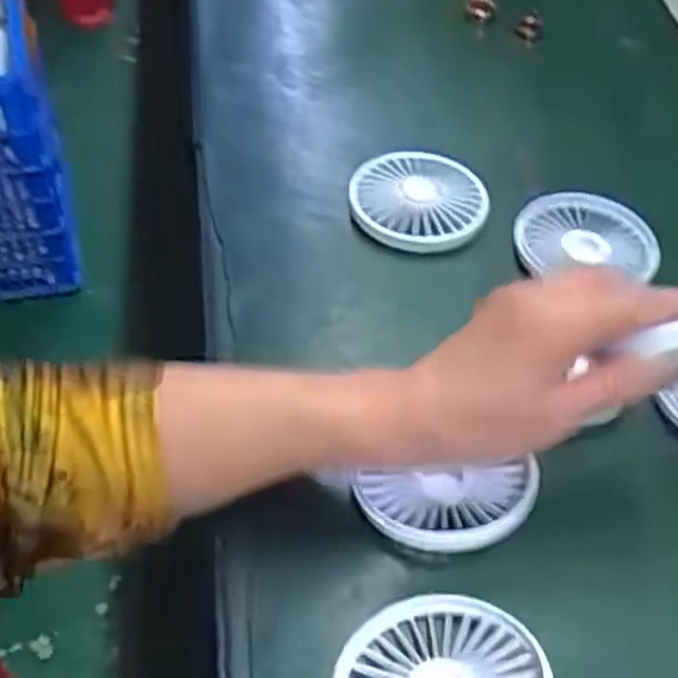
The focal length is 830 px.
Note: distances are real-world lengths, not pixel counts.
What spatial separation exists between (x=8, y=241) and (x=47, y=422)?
101.6cm

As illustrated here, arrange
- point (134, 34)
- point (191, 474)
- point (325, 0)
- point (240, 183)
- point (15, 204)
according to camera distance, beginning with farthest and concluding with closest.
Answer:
point (134, 34) > point (15, 204) > point (325, 0) > point (240, 183) > point (191, 474)

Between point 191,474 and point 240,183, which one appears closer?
point 191,474

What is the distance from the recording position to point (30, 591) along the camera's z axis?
3.518 ft

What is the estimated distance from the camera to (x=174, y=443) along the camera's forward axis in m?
0.372

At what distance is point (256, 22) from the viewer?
719 mm

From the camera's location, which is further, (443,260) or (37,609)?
(37,609)

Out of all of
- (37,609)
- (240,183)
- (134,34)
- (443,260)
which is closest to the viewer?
(443,260)

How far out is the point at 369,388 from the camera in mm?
347

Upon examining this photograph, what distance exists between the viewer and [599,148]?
32.44 inches

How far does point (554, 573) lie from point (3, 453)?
25.8cm

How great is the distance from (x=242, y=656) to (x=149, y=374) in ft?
0.429

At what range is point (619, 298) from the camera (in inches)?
13.04

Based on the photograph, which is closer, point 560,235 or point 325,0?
point 560,235

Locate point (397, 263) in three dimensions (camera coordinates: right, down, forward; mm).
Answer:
(38, -46, 534)

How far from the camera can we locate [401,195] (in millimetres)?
550

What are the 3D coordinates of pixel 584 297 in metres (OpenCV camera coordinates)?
(0.099, -0.016, 0.333)

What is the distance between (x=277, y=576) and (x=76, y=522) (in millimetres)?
95

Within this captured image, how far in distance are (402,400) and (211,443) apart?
0.089 metres

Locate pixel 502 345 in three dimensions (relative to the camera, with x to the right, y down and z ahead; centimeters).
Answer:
(6.5, 0.3, 32.5)

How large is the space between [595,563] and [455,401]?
13.9 centimetres

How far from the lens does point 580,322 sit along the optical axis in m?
0.332

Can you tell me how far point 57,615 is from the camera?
3.541ft
